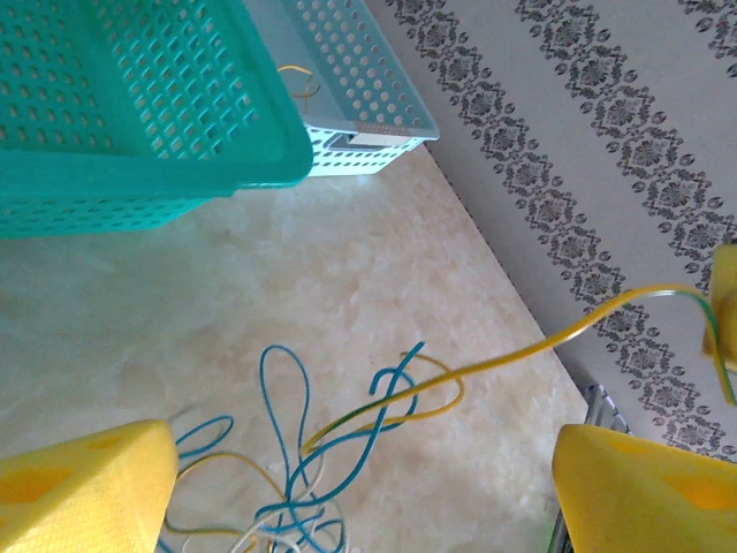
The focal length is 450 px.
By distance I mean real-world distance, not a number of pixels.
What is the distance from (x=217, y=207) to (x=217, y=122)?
7.4 cm

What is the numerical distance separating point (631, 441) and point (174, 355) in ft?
0.739

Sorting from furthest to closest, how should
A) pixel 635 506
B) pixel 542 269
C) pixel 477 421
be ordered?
pixel 542 269, pixel 477 421, pixel 635 506

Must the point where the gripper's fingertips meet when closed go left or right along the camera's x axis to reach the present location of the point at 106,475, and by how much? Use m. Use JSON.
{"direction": "left", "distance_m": 0.041}

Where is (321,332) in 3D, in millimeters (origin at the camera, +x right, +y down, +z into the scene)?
(-28, 38, 330)

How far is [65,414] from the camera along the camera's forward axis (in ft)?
0.660

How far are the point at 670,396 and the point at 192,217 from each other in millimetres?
643

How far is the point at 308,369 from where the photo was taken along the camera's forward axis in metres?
0.307

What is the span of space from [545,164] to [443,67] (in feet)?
0.666

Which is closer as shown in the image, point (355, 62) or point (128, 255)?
point (128, 255)

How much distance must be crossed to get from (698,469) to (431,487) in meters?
0.289

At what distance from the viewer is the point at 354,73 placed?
0.476 m

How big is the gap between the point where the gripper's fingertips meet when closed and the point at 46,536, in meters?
0.055

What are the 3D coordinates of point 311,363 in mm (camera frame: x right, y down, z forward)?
(-34, 57, 310)

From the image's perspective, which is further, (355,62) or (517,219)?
(517,219)

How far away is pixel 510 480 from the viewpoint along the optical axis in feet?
1.324

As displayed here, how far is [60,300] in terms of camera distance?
0.221 metres

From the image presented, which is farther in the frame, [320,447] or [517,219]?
[517,219]

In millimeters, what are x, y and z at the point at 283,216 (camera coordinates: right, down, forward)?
(-61, -51, 360)

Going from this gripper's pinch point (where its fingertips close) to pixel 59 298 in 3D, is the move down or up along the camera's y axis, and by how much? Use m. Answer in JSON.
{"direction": "up", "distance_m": 0.025}

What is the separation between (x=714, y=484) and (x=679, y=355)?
63.4cm

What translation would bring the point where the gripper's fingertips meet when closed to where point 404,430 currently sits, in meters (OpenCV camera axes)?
(0.032, 0.079, 0.249)

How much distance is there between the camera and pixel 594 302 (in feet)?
2.055

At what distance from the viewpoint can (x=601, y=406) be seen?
621mm

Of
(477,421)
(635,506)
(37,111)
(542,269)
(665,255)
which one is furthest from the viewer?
(542,269)

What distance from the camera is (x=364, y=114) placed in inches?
18.78

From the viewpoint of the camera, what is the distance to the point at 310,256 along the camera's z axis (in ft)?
1.177
